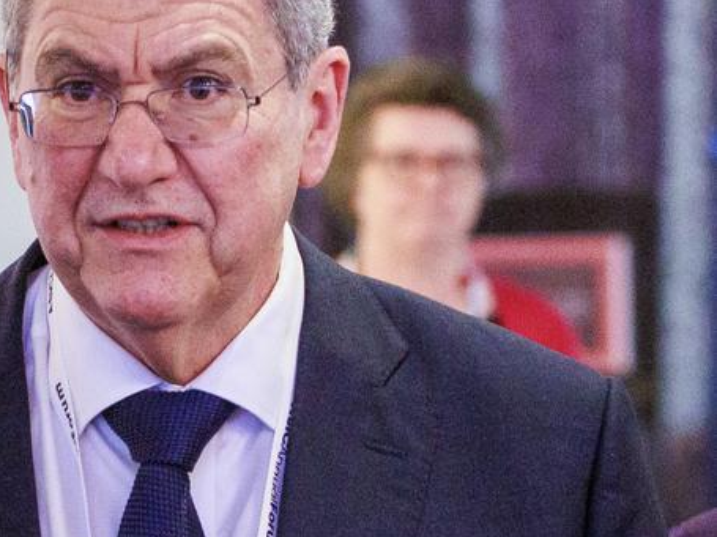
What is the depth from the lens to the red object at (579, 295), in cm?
755.1
